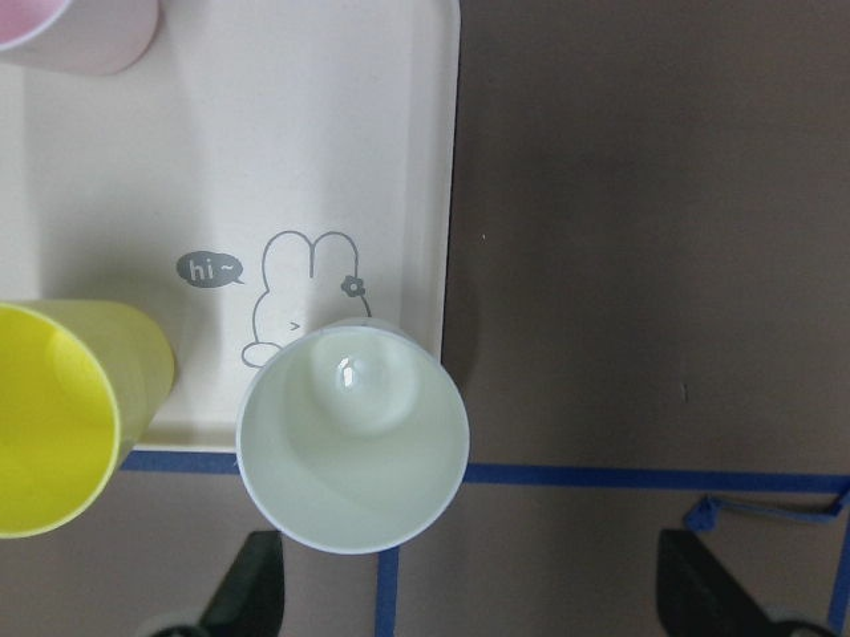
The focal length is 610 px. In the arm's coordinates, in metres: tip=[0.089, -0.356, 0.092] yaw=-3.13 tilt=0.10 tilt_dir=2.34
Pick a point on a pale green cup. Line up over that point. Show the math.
Pale green cup: at (352, 445)
Where the gripper would land: (460, 483)
Gap right in the picture ≈ -0.037 m
Gap up in the picture ≈ -0.006 m (as if seen from straight overhead; perspective puts the point's pixel above the landing spot)
Picture right, in the arm's axes = (cos(yaw), sin(yaw)) = (cos(-3.13), sin(-3.13)) = (-1.000, -0.012)
Picture up, in the arm's axes = (-sin(yaw), cos(yaw)) = (0.012, -1.000)
Move = gap right · picture right + gap up · picture up = -0.037 · (-1.000, -0.012) + (-0.006) · (0.012, -1.000) = (0.037, 0.006) m
New position = tip + move = (0.089, -0.356) + (0.037, 0.006) = (0.126, -0.350) m
Distance to move = √(0.037² + 0.006²) = 0.037 m
Lined up already (within 0.02 m)? 0.037 ≥ 0.02, so no
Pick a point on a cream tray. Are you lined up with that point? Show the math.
Cream tray: at (332, 158)
Where the gripper would land: (460, 483)
Gap right in the picture ≈ -0.043 m
Gap up in the picture ≈ 0.106 m
Picture right, in the arm's axes = (cos(yaw), sin(yaw)) = (cos(-3.13), sin(-3.13)) = (-1.000, -0.012)
Picture up, in the arm's axes = (-sin(yaw), cos(yaw)) = (0.012, -1.000)
Move = gap right · picture right + gap up · picture up = -0.043 · (-1.000, -0.012) + 0.106 · (0.012, -1.000) = (0.044, -0.105) m
New position = tip + move = (0.089, -0.356) + (0.044, -0.105) = (0.133, -0.461) m
Distance to move = √(0.044² + (-0.105)²) = 0.114 m
Lined up (within 0.02 m)? 0.114 ≥ 0.02, so no
